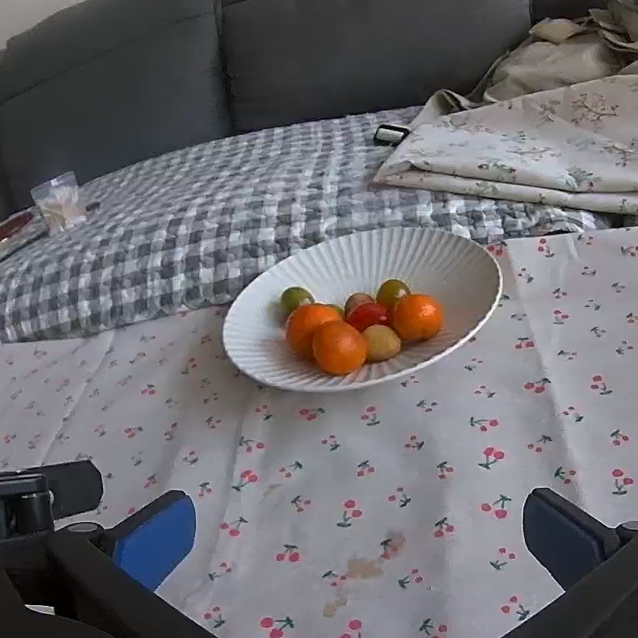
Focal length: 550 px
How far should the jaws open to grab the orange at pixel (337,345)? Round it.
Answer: 0.04 metres
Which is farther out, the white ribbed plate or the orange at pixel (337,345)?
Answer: The white ribbed plate
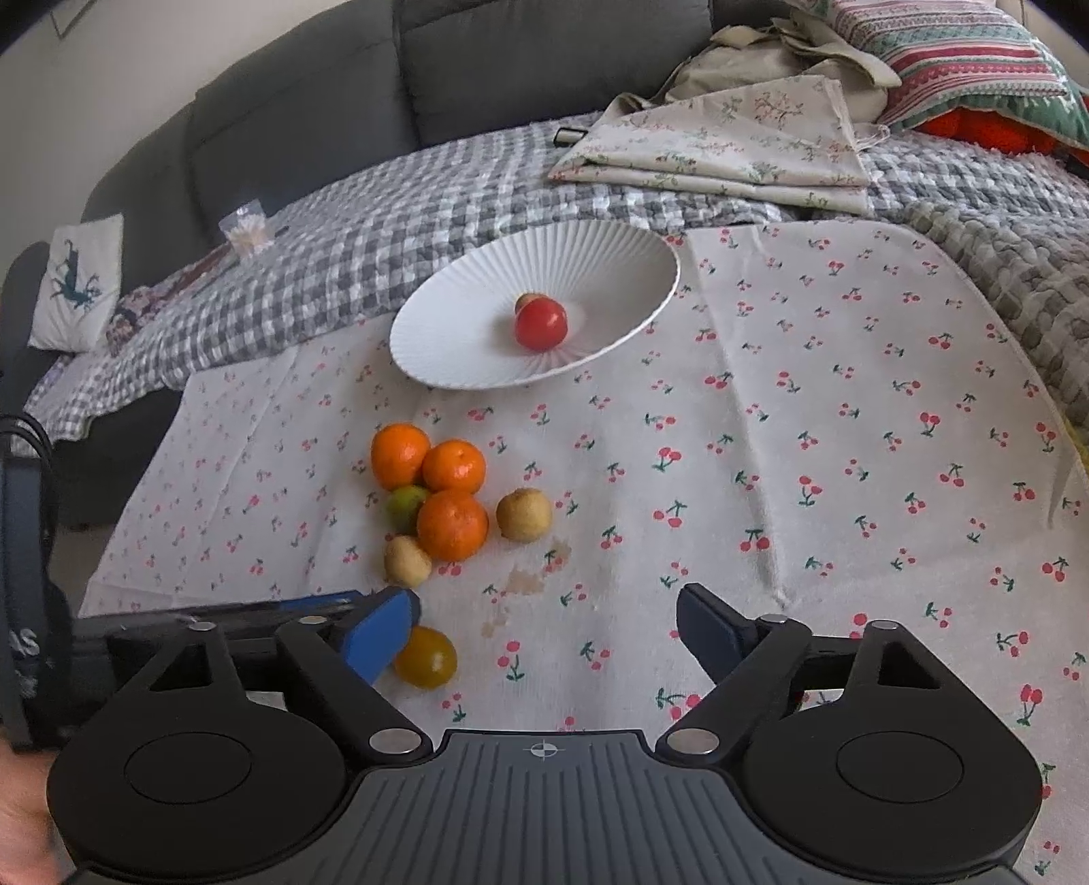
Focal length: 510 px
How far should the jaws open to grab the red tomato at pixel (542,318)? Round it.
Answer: 0.04 metres
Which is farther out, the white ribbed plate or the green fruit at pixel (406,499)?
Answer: The white ribbed plate
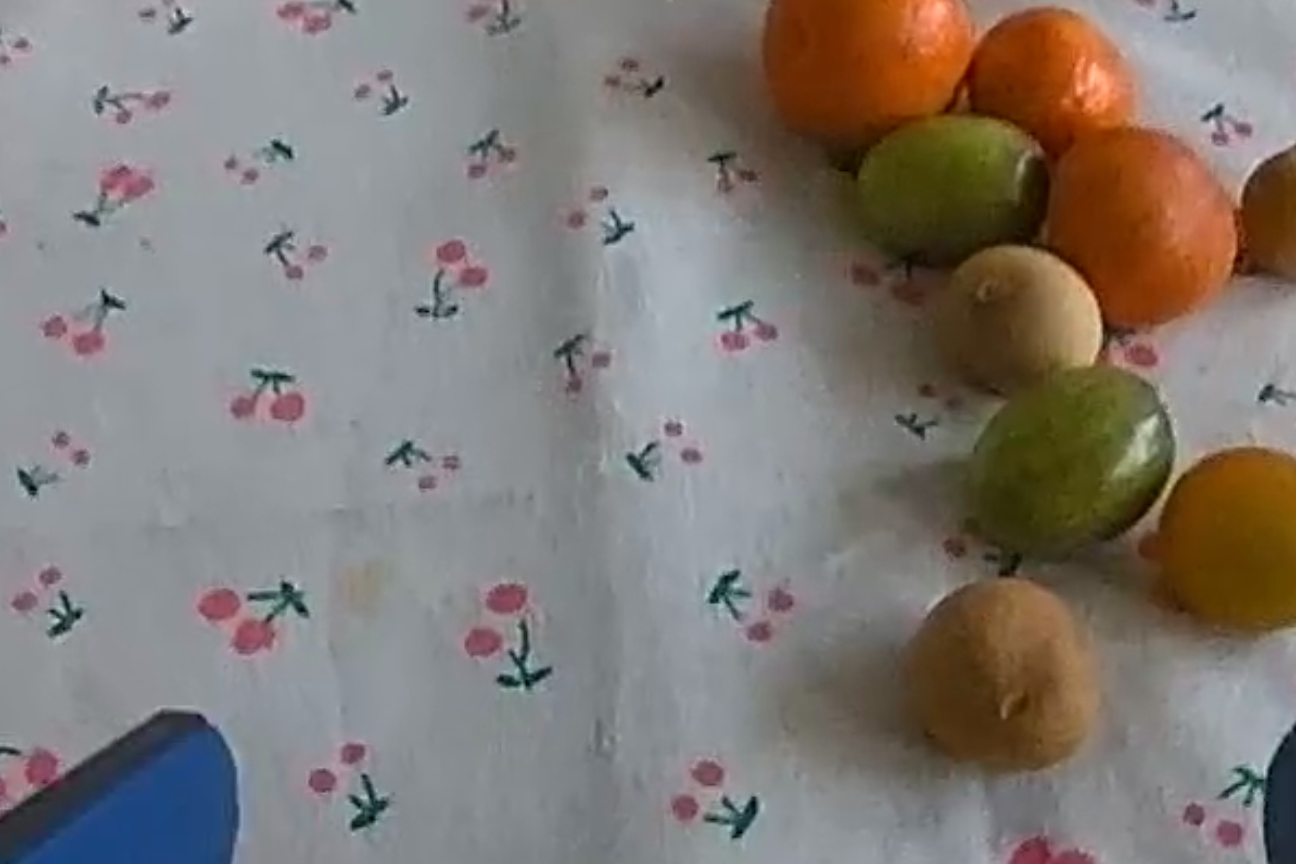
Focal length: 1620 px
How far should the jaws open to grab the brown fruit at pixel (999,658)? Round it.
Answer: 0.03 metres
